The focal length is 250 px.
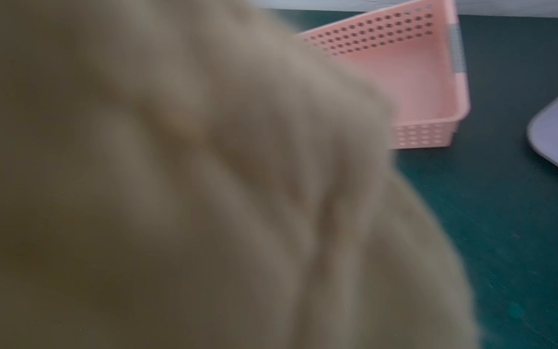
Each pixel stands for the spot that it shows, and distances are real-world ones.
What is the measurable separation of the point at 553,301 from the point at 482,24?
15.28 inches

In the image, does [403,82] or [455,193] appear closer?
[455,193]

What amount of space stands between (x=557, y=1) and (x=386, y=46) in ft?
0.766

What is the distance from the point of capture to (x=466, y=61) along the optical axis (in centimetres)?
39.2

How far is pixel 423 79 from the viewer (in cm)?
41.0

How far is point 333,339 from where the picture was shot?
2.91 inches

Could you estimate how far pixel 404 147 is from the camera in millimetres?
379

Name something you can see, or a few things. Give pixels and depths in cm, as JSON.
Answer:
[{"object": "pink perforated basket", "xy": [409, 61], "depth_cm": 43.4}]

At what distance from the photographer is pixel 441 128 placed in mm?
313

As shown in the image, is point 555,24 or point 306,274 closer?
point 306,274

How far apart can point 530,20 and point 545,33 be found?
34 mm

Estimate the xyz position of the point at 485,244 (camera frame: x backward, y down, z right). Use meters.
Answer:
(-0.303, 0.077, 0.247)

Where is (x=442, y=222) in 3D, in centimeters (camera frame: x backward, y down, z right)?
(-33.1, 5.7, 21.4)

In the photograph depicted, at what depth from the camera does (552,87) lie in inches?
12.85

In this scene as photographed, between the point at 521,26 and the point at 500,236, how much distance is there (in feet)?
1.043

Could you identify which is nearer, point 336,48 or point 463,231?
point 463,231

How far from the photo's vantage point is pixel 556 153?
29.8 centimetres

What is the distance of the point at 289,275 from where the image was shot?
0.283ft
